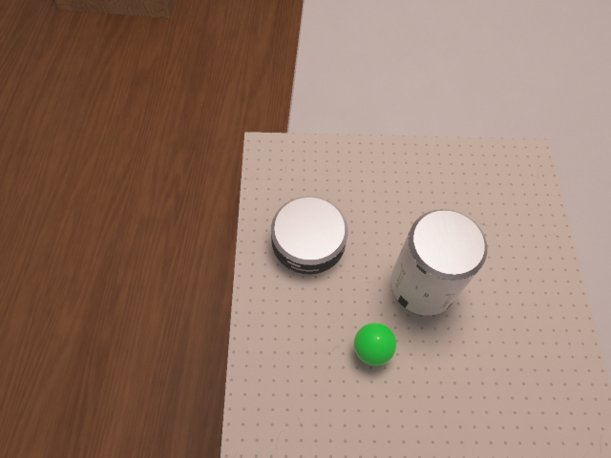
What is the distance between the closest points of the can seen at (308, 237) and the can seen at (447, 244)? 6 cm
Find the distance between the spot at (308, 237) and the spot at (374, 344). 14 cm
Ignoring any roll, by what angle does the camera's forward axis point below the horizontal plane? 63 deg
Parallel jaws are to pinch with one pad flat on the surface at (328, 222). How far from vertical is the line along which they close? 0 deg
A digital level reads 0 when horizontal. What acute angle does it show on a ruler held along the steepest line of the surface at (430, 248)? 0 deg
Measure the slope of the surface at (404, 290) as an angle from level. 90 deg
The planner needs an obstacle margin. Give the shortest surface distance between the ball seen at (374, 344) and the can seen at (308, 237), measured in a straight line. 8 cm
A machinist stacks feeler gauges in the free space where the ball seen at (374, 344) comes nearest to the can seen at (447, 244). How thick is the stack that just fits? 4 cm
